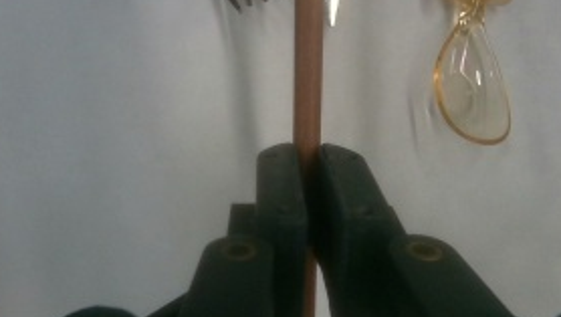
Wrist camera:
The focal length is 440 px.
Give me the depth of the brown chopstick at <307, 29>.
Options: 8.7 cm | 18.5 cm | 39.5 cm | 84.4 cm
8.7 cm
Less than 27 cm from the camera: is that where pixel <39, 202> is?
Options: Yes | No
Yes
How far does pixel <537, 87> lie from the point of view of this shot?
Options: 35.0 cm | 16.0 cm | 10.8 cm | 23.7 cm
16.0 cm
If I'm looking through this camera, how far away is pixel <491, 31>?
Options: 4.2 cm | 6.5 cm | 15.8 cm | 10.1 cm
15.8 cm
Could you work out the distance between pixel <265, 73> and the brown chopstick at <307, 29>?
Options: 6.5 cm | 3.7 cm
6.5 cm
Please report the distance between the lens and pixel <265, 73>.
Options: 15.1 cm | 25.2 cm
15.1 cm
